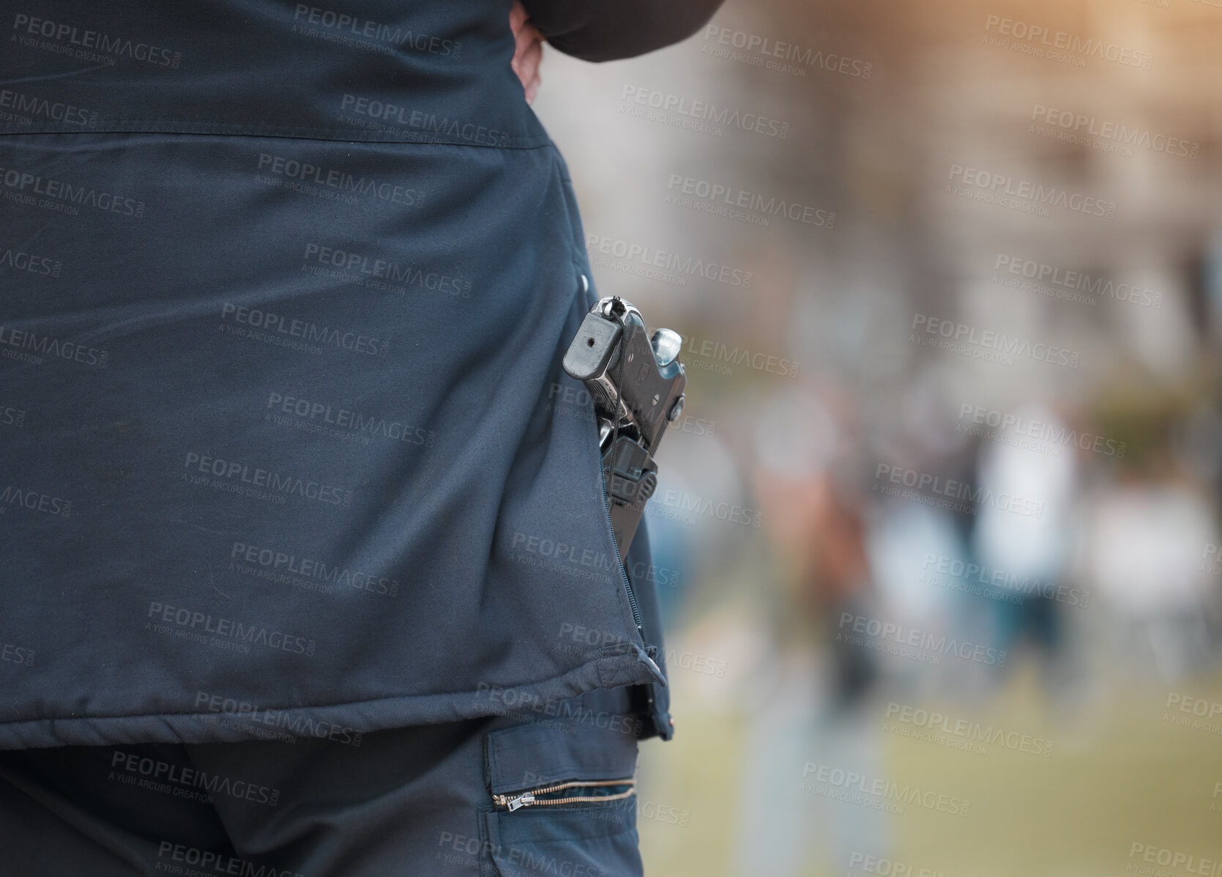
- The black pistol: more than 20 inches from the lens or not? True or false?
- True
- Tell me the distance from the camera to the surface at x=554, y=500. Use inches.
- Around 30.7 inches
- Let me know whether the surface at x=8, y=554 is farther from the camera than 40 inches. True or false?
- False
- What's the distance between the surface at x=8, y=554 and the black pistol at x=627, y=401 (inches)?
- Around 13.9 inches
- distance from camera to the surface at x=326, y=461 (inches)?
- Around 30.0 inches
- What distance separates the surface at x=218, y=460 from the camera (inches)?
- Around 29.4 inches
